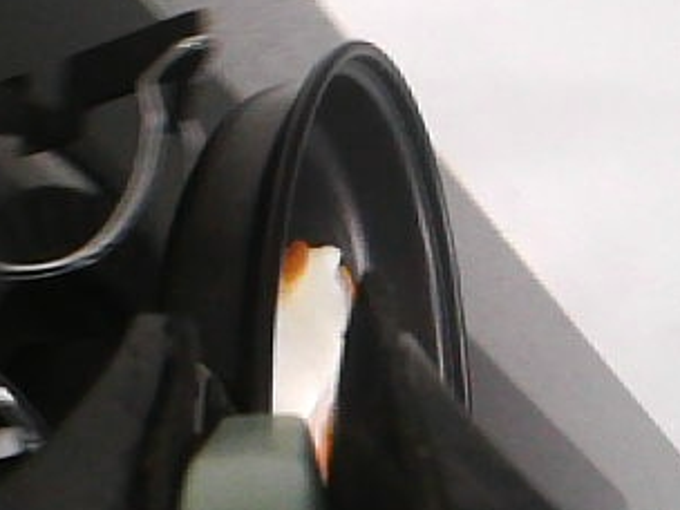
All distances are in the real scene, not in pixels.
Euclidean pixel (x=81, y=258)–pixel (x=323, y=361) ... 6.1 cm
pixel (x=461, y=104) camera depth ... 59.9 cm
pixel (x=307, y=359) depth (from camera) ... 25.0 cm
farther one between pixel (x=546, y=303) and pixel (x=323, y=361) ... Pixel (x=546, y=303)
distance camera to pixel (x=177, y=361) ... 11.2 cm
